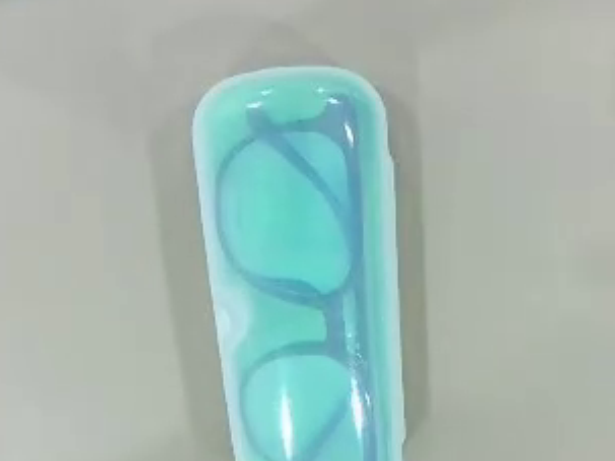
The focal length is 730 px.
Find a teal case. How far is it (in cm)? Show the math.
Pixel: (293, 139)
Endpoints: (214, 311), (396, 290)
Apparent size = sqrt((396 - 214)**2 + (311 - 290)**2) = 183 px
Real size ~ 6.1 cm
Depth = focal length * real size / apparent size = 730 * 6.1 / 183 = 24.3 cm
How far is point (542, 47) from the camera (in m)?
0.233
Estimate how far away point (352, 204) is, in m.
0.231
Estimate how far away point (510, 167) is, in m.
0.248
